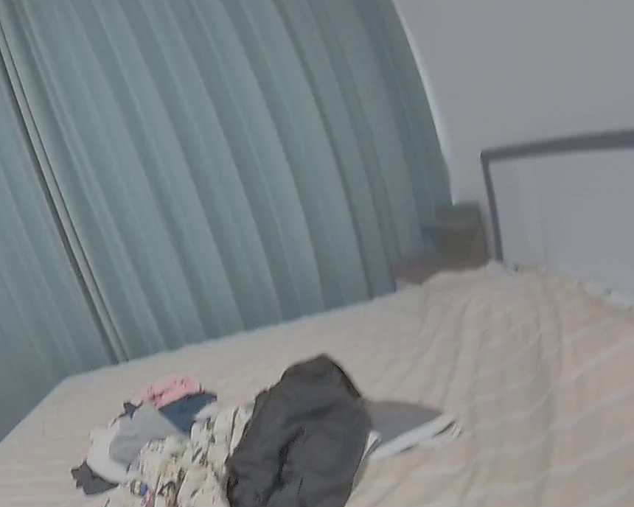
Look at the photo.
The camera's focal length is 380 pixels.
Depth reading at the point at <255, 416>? 0.62m from the camera.
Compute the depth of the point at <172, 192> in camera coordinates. Approximately 1.63m.
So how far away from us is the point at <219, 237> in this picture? The depth is 1.69m.
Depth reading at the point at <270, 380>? Its depth is about 0.98m.
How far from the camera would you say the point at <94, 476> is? The camera is 0.60m from the point at <94, 476>.
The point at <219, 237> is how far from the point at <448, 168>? My estimate is 1.10m.
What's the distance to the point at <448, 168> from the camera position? Estimated at 1.89m.
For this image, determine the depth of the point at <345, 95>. Roughly 1.77m from the viewpoint.
